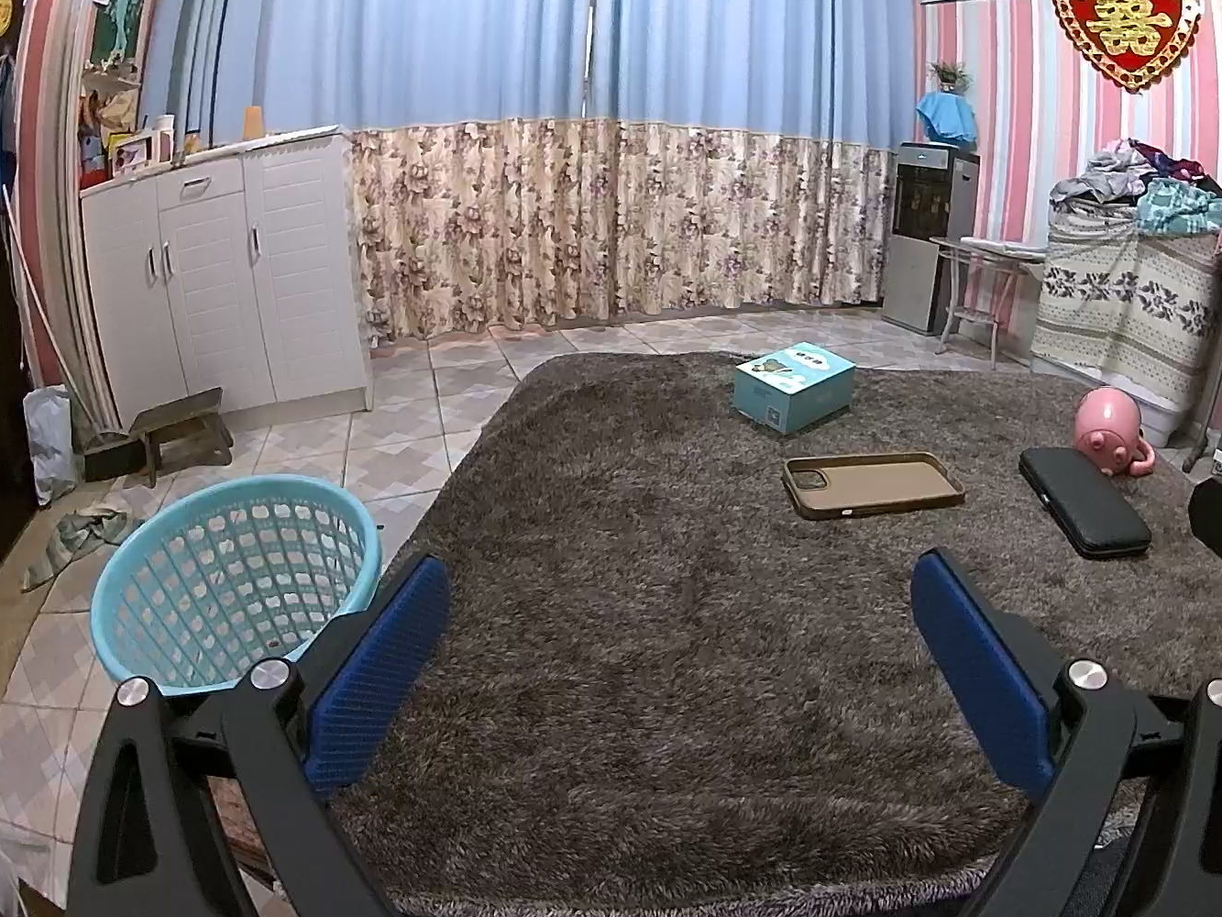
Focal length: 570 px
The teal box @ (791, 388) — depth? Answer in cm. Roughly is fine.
approx. 50 cm
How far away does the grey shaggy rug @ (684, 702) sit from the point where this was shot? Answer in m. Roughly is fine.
approx. 0.25 m
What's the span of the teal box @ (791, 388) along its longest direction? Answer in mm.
approx. 124 mm
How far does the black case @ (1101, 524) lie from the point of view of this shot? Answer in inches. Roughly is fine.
approx. 14 in
